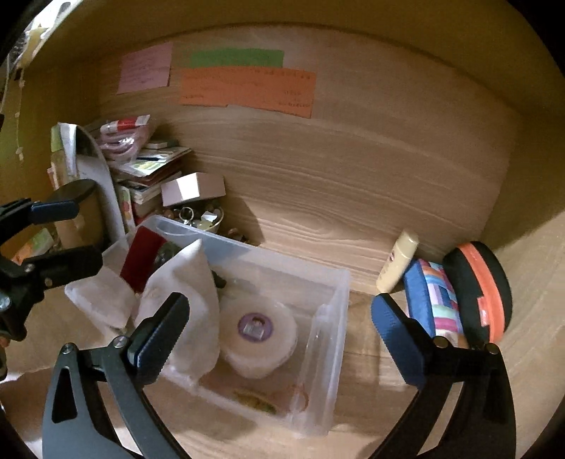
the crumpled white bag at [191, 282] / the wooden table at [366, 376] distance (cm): 20.8
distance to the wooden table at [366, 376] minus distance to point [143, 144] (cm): -6.9
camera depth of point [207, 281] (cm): 13.9
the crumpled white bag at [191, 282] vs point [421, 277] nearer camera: crumpled white bag at [191, 282]
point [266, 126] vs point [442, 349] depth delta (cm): 21.6
